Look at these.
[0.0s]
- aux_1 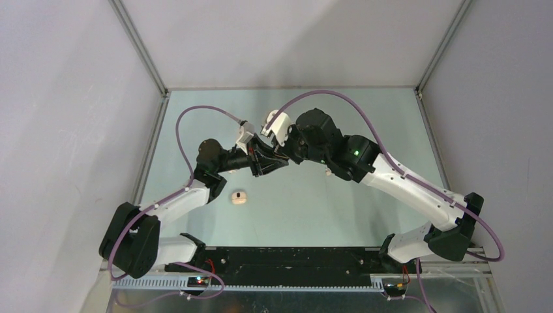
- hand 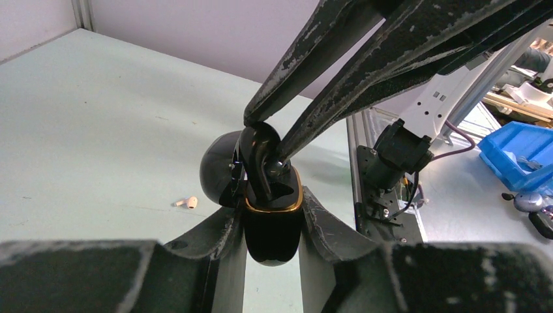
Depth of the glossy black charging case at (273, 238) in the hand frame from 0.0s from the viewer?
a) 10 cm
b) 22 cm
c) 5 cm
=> a) 10 cm
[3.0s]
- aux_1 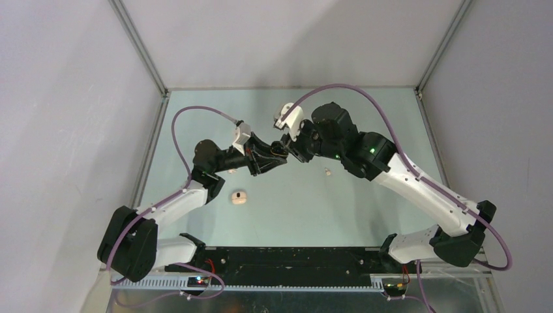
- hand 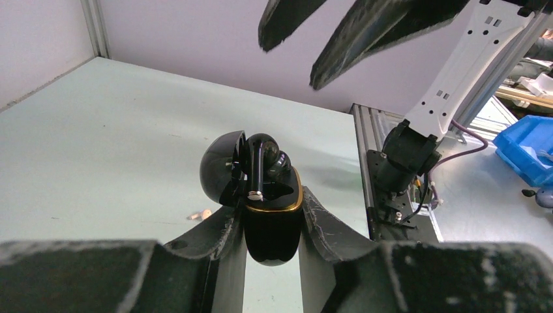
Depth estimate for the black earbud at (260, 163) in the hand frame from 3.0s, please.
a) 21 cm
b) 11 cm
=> b) 11 cm
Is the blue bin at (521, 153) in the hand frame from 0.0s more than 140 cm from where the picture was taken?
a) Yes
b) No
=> b) No
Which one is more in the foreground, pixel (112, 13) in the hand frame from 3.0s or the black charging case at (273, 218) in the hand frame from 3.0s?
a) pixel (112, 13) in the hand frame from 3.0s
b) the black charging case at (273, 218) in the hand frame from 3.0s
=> b) the black charging case at (273, 218) in the hand frame from 3.0s
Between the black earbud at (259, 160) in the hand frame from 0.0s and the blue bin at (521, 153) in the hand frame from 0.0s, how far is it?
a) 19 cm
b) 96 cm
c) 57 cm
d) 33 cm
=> b) 96 cm
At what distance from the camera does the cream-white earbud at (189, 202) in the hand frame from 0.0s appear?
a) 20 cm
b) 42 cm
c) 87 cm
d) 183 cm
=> b) 42 cm
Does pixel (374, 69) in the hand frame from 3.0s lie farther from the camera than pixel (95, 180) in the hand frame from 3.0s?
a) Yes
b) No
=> a) Yes
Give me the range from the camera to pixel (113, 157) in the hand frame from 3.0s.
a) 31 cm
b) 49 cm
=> b) 49 cm
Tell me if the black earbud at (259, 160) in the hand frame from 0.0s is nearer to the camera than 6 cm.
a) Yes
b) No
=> b) No
